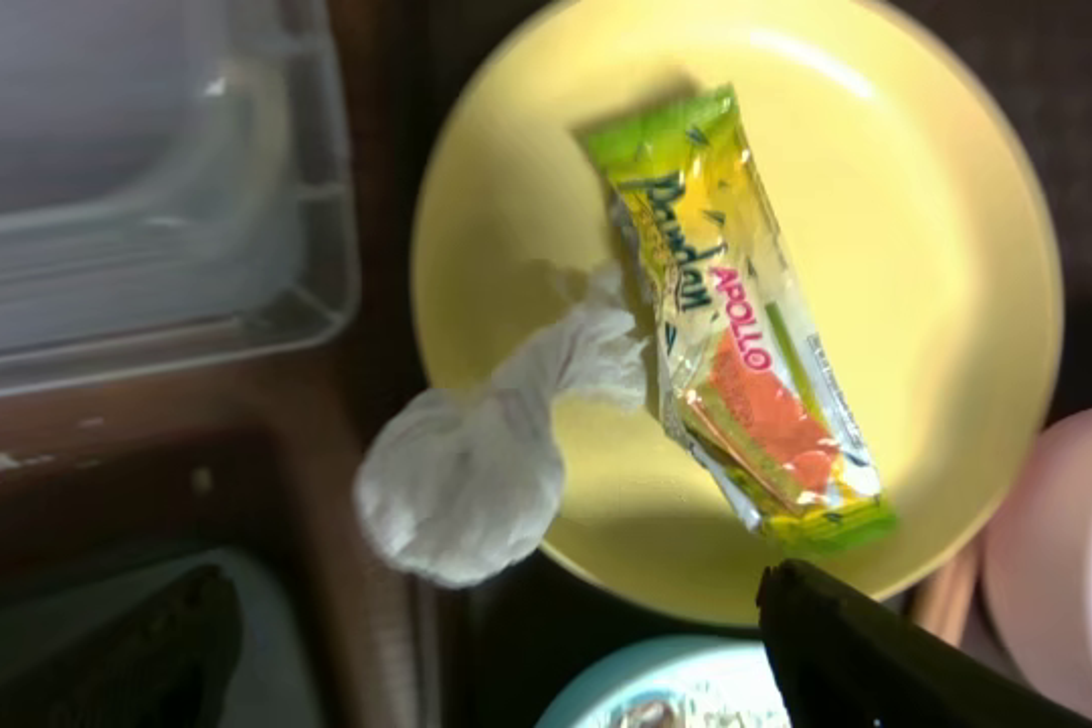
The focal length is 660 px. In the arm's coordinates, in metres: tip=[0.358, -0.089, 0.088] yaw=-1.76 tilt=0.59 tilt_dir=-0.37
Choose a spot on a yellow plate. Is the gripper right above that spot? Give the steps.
Yellow plate: at (898, 174)
Spot straight below the gripper: (465, 549)
Gap right in the image ≈ 0.135 m
Gap up in the image ≈ 0.107 m
Image right, in the arm's axes = (cos(yaw), sin(yaw)) = (cos(-1.76), sin(-1.76)) = (-0.188, -0.982)
Image up, in the arm's axes = (-sin(yaw), cos(yaw)) = (0.982, -0.188)
Move = gap right × image right + gap up × image up = 0.135 × (-0.188, -0.982) + 0.107 × (0.982, -0.188) = (0.080, -0.153) m
Goal = tip + move = (0.358, -0.089) + (0.080, -0.153) = (0.438, -0.242) m
Length of the move = √(0.080² + (-0.153)²) = 0.173 m
Lined up (within 0.02 m)? 0.173 ≥ 0.02, so no
